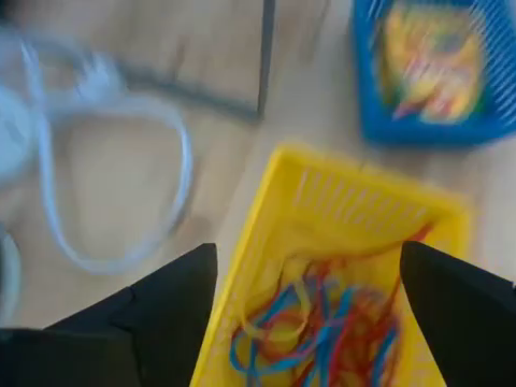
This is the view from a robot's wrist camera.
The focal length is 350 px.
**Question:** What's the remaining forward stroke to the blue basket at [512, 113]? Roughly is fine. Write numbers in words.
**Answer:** fourteen centimetres

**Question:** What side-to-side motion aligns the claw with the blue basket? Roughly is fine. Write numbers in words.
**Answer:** fifteen centimetres to the right

